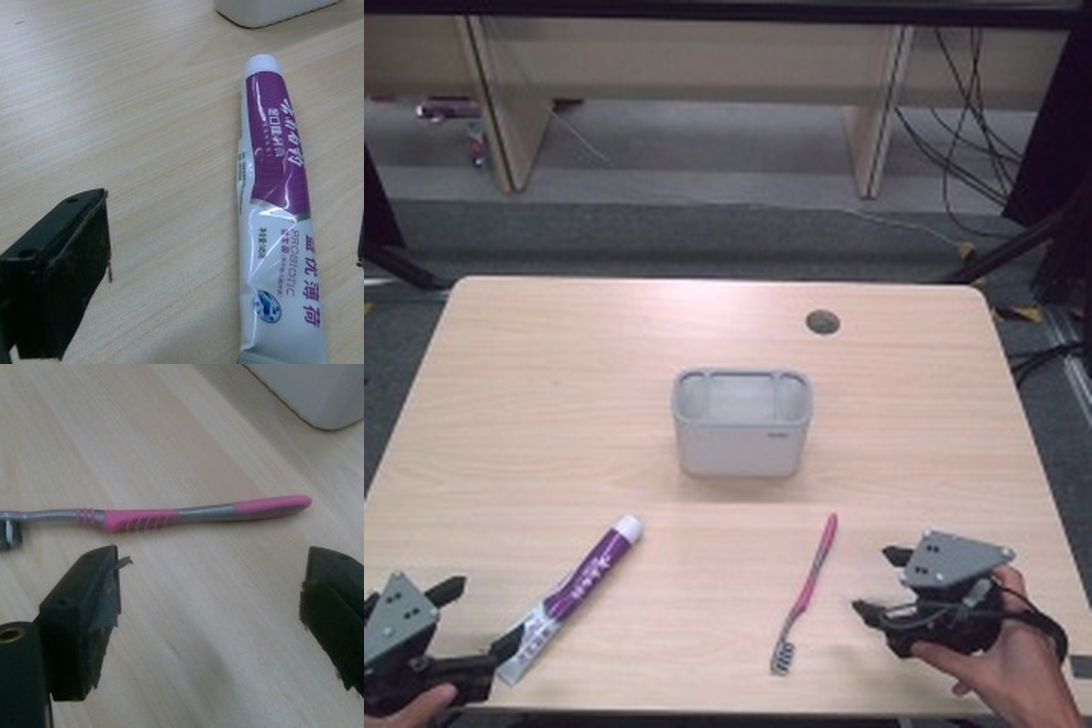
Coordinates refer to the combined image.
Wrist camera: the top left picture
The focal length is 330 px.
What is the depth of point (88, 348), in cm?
13.6
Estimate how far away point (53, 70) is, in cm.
26.2
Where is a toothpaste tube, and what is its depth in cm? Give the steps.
Position in the image: (275, 205)
Endpoints: (238, 209), (310, 209)
Size in the image = 310 - 238 = 72 px
Physical size ≈ 3.4 cm
Depth = focal length × physical size / size in the image = 330 × 3.4 / 72 = 15.6 cm
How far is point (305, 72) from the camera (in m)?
0.267
